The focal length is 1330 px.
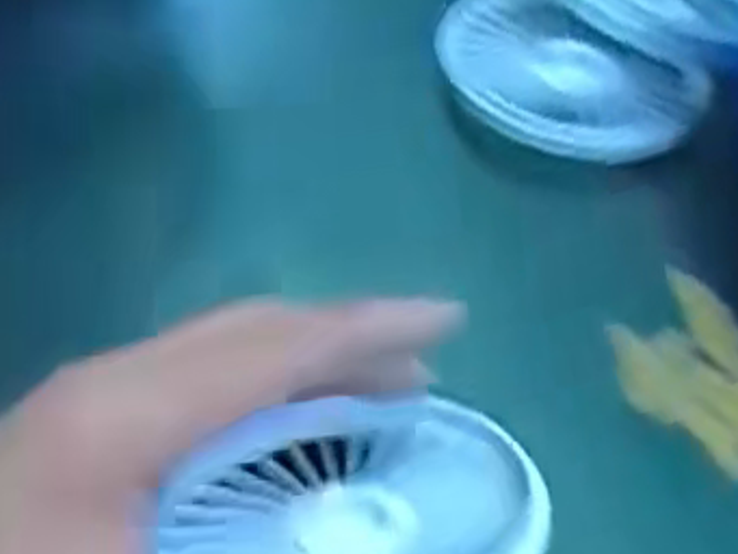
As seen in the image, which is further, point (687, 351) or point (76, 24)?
point (76, 24)

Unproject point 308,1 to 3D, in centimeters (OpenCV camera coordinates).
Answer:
(-2.4, -10.9, 52.4)

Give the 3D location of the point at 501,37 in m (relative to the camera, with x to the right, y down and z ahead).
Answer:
(0.047, -0.085, 0.468)

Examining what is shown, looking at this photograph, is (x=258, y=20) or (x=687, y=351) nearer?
(x=687, y=351)

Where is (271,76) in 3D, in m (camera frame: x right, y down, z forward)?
(-0.040, -0.083, 0.552)

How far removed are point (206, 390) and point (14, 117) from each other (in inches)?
10.91

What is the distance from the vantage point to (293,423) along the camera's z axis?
0.339 meters

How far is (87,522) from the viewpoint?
0.911ft

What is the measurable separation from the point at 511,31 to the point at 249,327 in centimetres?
22.0

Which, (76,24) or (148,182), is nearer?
(76,24)

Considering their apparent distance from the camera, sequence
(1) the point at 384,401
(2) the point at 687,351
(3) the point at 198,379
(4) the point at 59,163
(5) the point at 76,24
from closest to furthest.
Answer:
1. (3) the point at 198,379
2. (1) the point at 384,401
3. (2) the point at 687,351
4. (5) the point at 76,24
5. (4) the point at 59,163

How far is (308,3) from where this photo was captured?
525 mm

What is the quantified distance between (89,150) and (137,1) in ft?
0.230

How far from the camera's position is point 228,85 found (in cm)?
54.2

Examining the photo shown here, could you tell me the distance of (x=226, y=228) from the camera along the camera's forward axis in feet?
1.933

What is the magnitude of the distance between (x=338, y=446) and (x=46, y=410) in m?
0.087

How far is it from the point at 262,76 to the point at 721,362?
24.6 centimetres

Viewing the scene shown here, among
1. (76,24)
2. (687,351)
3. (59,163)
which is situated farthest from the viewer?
(59,163)

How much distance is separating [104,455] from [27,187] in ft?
0.964

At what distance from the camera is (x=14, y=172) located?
547 millimetres

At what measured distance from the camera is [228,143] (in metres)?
0.562

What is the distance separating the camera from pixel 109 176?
0.555m

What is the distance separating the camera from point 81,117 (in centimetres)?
52.8
